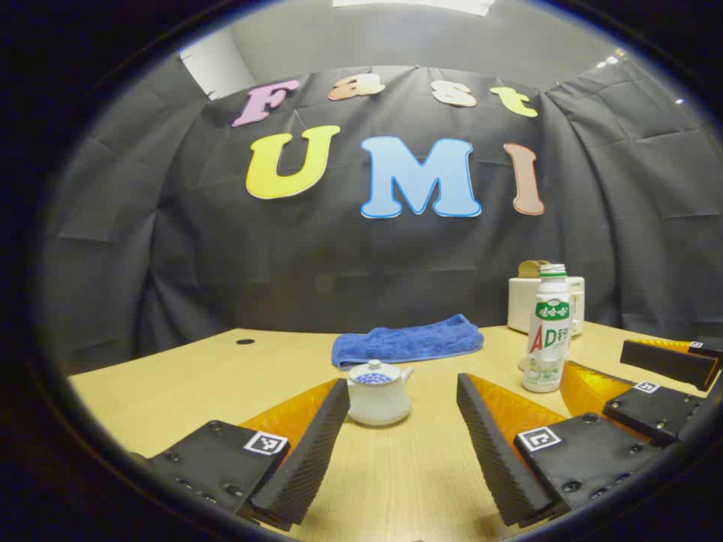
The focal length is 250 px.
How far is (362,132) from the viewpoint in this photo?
717 millimetres

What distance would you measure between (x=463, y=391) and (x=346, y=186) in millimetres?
707

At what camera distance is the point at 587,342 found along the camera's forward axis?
35.8 centimetres

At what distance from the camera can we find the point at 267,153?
737mm

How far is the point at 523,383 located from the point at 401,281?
0.471m

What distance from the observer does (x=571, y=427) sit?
43mm

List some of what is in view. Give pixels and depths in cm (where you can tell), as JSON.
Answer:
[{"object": "small white teapot", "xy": [379, 395], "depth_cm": 23.9}, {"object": "white bottle", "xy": [548, 331], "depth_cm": 22.7}, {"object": "wooden table", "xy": [404, 482]}, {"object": "folded blue towel", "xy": [407, 340], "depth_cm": 51.6}]

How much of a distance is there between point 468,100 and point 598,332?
1.061m

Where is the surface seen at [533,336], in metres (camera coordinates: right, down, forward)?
(0.222, 0.100, 0.250)

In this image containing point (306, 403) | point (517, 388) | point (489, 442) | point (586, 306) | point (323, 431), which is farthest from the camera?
point (586, 306)

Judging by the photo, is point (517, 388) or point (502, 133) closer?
point (517, 388)

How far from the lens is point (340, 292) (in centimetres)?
71.9

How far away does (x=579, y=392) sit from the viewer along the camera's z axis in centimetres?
7.3

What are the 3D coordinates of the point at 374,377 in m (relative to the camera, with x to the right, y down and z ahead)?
(0.011, 0.136, 0.251)

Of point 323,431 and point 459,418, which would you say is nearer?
point 323,431

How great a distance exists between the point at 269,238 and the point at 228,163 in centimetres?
41.9

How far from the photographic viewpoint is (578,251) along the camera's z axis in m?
0.590

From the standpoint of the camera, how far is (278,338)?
687mm
